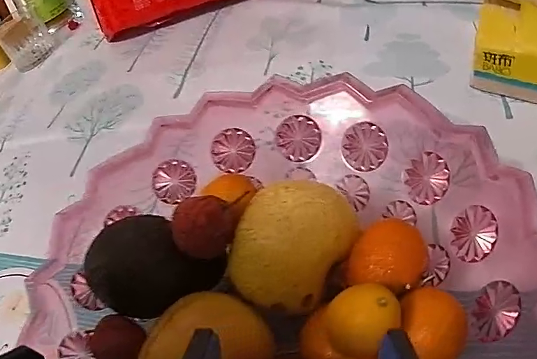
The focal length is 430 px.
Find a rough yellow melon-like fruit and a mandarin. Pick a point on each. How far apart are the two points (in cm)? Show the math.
Rough yellow melon-like fruit: pixel (291, 240), depth ~ 19.8 cm
Mandarin: pixel (385, 254), depth ~ 19.6 cm
Difference across the image ~ 4.4 cm
Depth difference = 19.8 - 19.6 = 0.2 cm
Total distance = sqrt(difference across the image**2 + depth difference**2) = sqrt(4.4**2 + 0.2**2) = 4.4 cm
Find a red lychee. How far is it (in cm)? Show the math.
Location: (200, 226)
Edge pixels: (190, 257), (214, 195)
Apparent size = sqrt((214 - 190)**2 + (257 - 195)**2) = 66 px
Real size ~ 3.3 cm
Depth = focal length * real size / apparent size = 430 * 3.3 / 66 = 21.5 cm
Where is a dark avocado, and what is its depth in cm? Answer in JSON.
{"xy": [141, 264], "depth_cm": 20.4}
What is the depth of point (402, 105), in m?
0.232
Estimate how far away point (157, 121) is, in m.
0.258
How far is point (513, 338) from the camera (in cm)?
16.4
